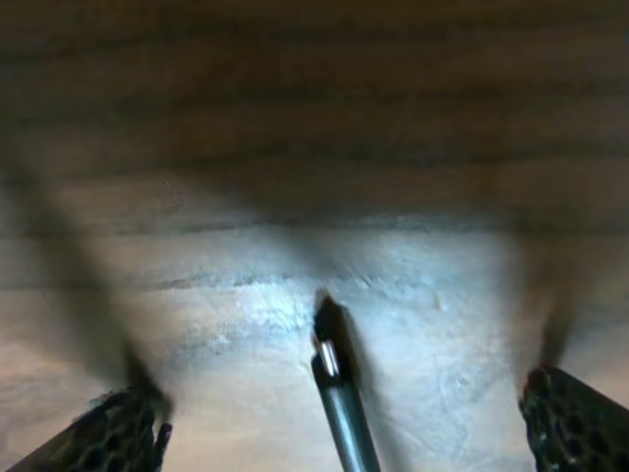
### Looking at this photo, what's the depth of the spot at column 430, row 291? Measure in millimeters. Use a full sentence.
The range from the camera to the spot at column 430, row 291 is 83 mm.

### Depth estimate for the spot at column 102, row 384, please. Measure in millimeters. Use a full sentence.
The spot at column 102, row 384 has a depth from the camera of 97 mm.

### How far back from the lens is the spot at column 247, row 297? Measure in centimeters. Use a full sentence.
The spot at column 247, row 297 lies at roughly 8.5 cm from the camera.

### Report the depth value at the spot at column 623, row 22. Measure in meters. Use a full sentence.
The spot at column 623, row 22 sits 0.060 m from the camera.

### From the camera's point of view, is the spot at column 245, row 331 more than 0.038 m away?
yes

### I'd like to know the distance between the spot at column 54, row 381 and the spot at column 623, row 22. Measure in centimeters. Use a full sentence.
The distance from the spot at column 54, row 381 to the spot at column 623, row 22 is 11.1 cm.

